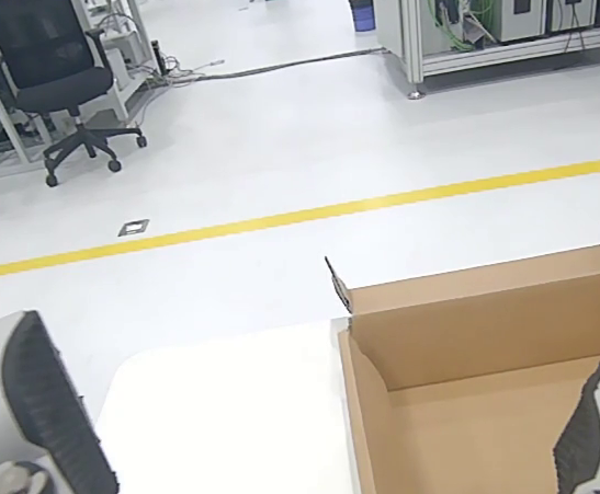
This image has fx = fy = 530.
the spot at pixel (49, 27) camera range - 120.3 in
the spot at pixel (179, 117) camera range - 142.6 in
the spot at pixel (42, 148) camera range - 139.1 in
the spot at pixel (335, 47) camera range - 164.3 in
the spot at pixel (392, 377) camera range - 15.3 in
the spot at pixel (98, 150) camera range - 134.5 in
